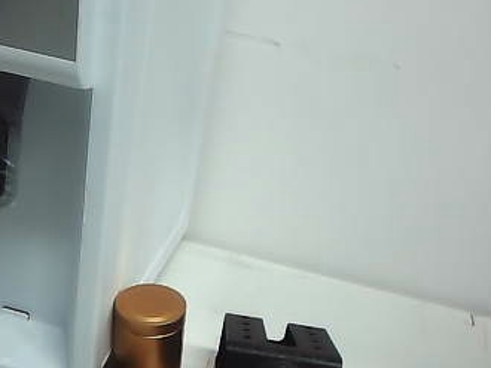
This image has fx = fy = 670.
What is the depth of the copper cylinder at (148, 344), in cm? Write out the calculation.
Actual size ≈ 4.3 cm
Endpoints: (113, 344), (182, 344)
Apparent size = 182 - 113 = 69 px
Distance from the camera = focal length · actual size / apparent size = 670 · 4.3 / 69 = 41.8 cm
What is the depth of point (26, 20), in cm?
31.3
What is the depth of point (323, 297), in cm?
59.5
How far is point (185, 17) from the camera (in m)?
0.433
